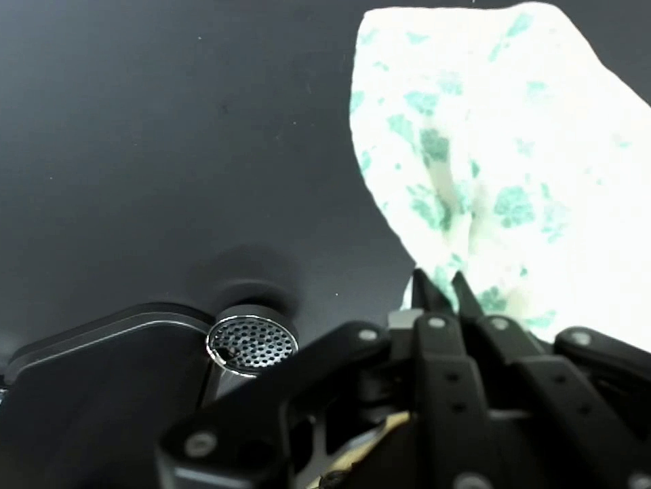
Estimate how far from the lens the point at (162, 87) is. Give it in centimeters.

Close to 38 centimeters.

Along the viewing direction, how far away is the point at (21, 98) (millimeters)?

About 387 millimeters from the camera.

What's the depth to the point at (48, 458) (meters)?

Approximately 0.43 meters.

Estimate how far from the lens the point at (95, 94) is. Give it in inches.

15 inches, roughly.

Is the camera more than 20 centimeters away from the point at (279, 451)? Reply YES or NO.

NO

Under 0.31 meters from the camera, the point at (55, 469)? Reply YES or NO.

NO

